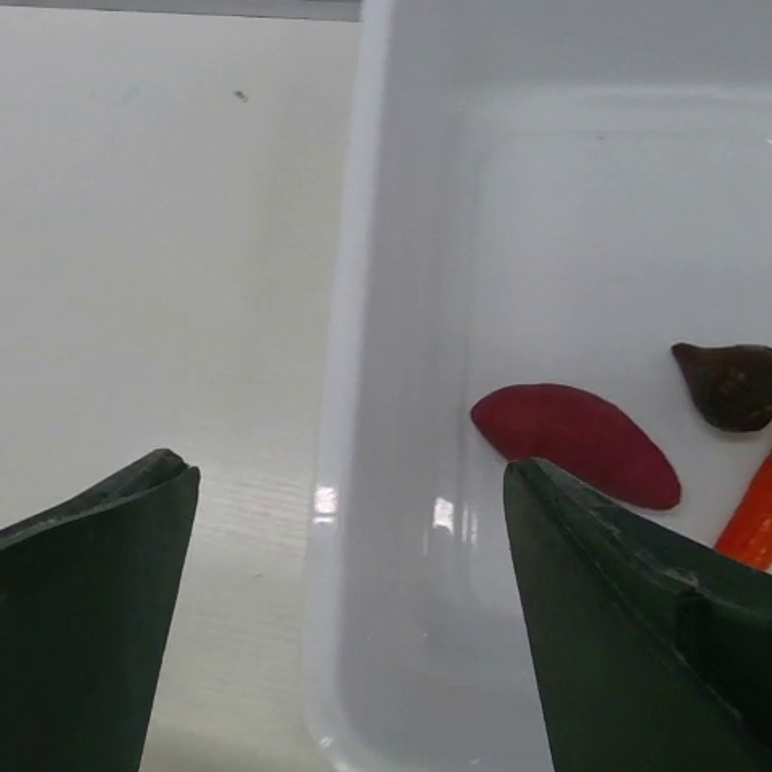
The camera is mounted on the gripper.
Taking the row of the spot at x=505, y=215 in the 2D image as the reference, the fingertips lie below it.
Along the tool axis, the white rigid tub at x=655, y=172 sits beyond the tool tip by 0.303 meters.
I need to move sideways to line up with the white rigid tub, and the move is 0.190 meters right.
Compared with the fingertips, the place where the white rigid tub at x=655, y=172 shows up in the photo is higher.
